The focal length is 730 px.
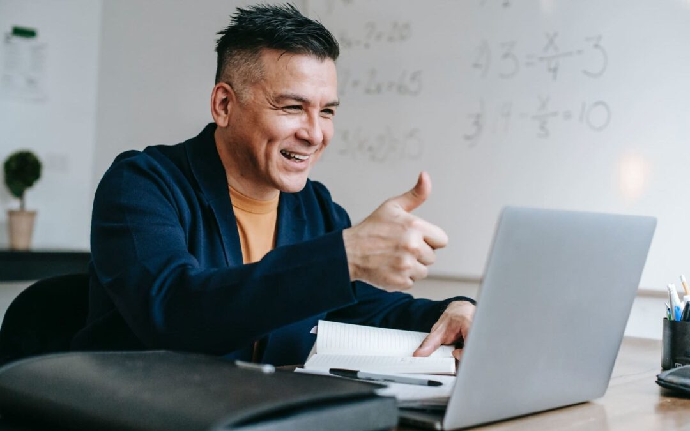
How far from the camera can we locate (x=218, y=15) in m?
3.06

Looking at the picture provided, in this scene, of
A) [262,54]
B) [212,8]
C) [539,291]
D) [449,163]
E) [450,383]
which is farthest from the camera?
[212,8]

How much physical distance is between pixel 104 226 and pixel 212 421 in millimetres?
646

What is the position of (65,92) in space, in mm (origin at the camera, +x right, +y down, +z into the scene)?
(-1217, -537, 3170)

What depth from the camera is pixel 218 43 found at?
59.4 inches

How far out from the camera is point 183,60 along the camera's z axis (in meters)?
3.12

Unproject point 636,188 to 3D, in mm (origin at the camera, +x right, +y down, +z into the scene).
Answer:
(835, -79, 2090)

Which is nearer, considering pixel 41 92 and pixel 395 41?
pixel 395 41

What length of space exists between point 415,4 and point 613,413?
192 cm

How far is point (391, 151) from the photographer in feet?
8.41

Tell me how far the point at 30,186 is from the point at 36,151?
0.69 feet

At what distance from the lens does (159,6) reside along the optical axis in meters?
3.19

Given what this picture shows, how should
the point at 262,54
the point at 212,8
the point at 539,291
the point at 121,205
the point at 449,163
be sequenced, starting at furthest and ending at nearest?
the point at 212,8
the point at 449,163
the point at 262,54
the point at 121,205
the point at 539,291

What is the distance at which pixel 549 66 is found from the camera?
225cm

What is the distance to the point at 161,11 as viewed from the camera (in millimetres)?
3182

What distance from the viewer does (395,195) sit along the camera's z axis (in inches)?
101

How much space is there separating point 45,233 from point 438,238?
2.70 metres

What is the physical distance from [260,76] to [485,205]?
1.17m

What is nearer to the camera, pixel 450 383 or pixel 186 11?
pixel 450 383

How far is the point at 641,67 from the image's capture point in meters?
2.09

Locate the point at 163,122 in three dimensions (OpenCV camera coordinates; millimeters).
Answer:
(-779, -399, 3133)

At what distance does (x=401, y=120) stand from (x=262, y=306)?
177 cm
